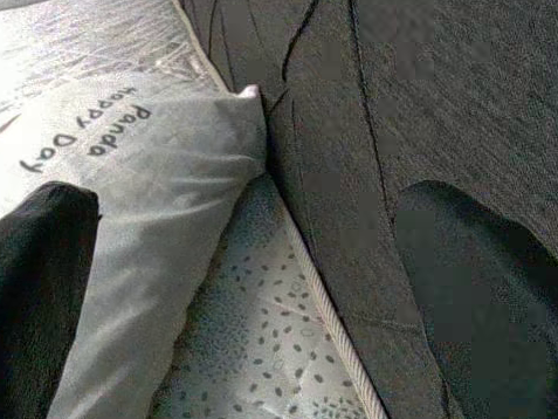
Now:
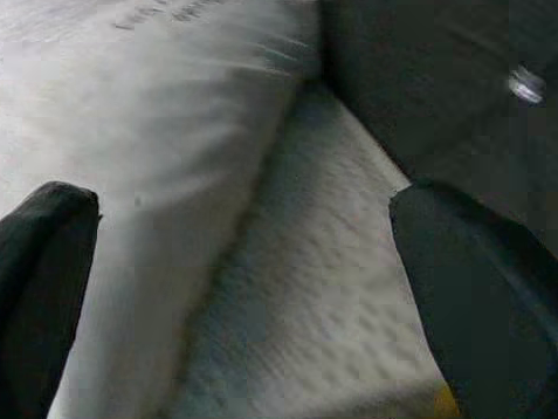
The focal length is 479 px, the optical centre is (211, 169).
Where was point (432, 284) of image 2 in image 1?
on the gripper
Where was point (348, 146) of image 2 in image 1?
[287, 266]
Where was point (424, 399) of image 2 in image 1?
out of view
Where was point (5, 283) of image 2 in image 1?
on the gripper
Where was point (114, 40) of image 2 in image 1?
[22, 189]
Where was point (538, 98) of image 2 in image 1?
hidden
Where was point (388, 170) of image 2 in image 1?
[325, 300]
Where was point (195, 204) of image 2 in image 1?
out of view
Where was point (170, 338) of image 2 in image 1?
out of view
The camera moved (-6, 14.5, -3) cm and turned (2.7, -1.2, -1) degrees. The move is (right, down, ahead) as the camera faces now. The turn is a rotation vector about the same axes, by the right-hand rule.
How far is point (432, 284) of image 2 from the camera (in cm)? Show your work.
Match in image 1: it moves with the camera, so can't triangulate
Depth ≈ 9.0 cm
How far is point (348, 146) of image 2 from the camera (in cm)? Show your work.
Match in image 1: (287, 266)
Lens distortion: small
Corrected for the turn = (287, 266) rotated by (-2.7, 1.2, 1) degrees = (296, 292)
Shift in y = 292 - 146 = 146 px
Pixels from centre = 292 - 169 = 123 px
Depth = (focal length * move down - pixels from centre * move ahead) / shift = (479 * 14.5 - 123 * (-3)) / 146 = (6945.5 - (-369)) / 146 = 7314.5 / 146 = 50.1 cm
